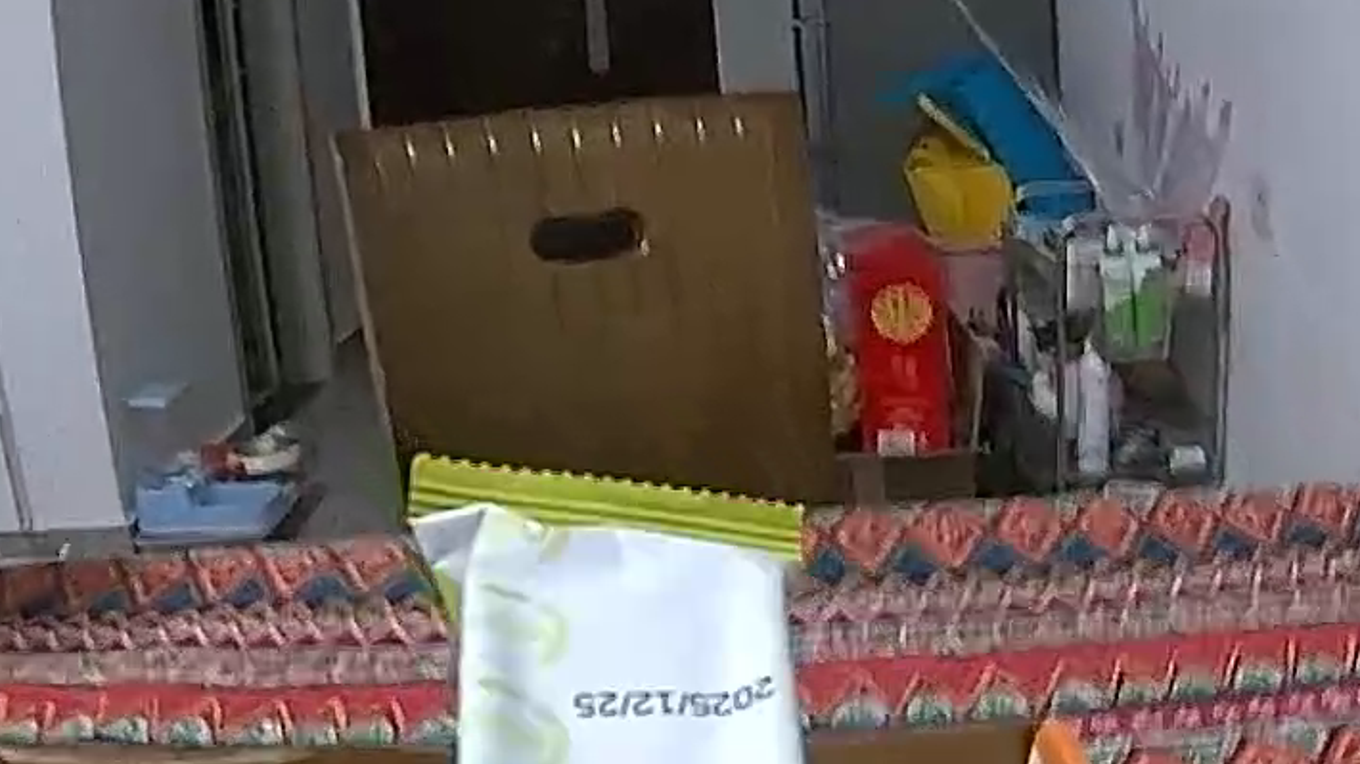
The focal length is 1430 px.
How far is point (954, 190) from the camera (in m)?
2.499
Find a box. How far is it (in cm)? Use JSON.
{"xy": [583, 288], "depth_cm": 113.9}
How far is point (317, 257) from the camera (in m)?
4.118
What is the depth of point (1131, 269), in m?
1.805
